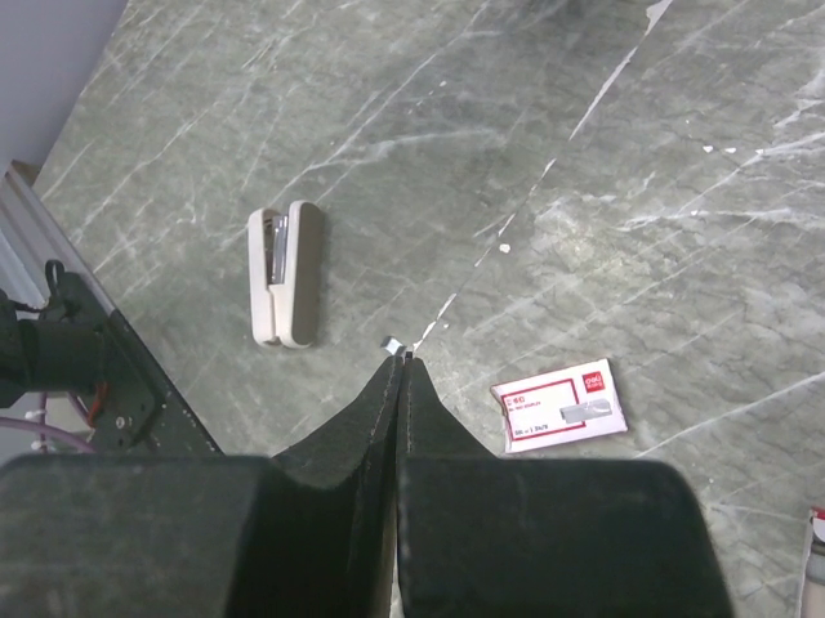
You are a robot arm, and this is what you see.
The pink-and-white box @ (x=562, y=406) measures 3.9 centimeters across.
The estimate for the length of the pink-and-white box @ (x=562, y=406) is 6.2 centimeters.
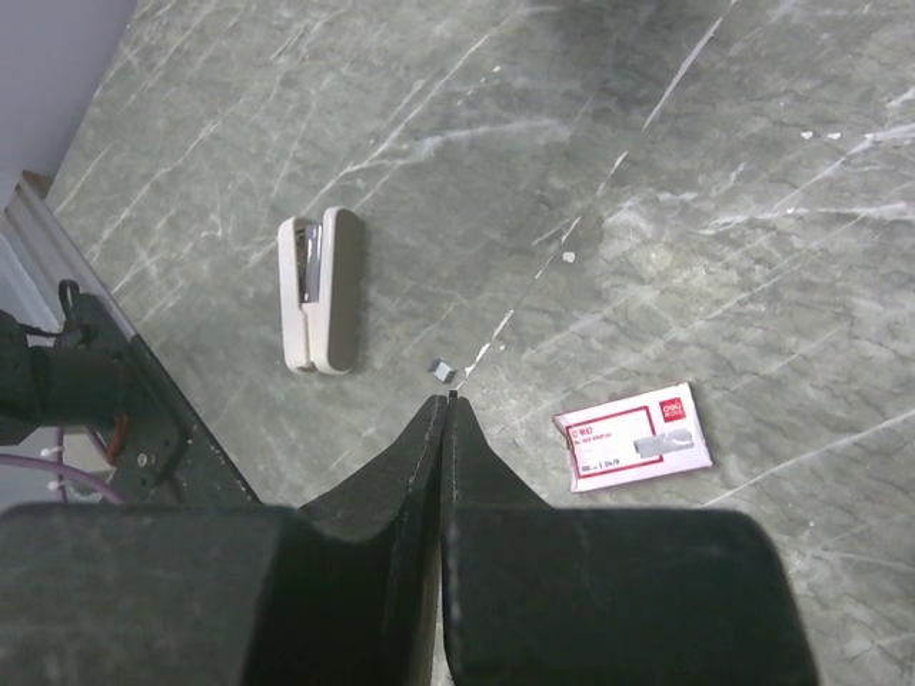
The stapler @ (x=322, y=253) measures 5.1 centimeters across.
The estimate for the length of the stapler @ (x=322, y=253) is 9.5 centimeters.
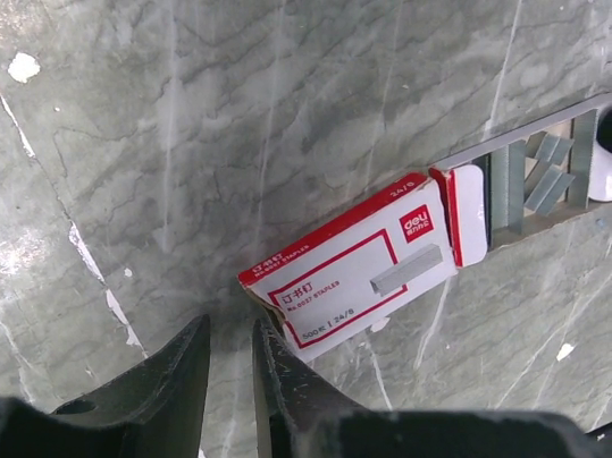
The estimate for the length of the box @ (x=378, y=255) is 6.3 centimeters.
